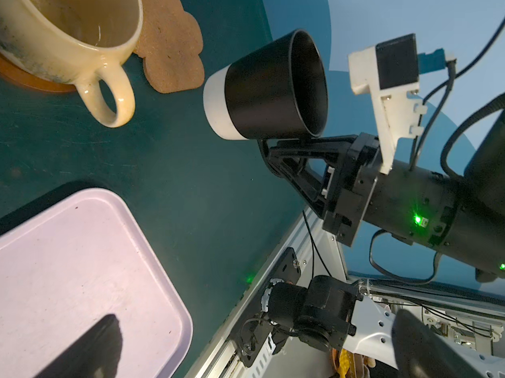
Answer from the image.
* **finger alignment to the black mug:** Right: 1 centimeter, up: 4 centimeters.
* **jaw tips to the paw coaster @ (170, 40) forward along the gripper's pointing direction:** 31 centimeters.
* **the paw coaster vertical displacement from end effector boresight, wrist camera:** Up: 7 centimeters.
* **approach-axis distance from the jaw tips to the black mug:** 17 centimeters.
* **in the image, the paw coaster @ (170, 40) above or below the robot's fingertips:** Above.
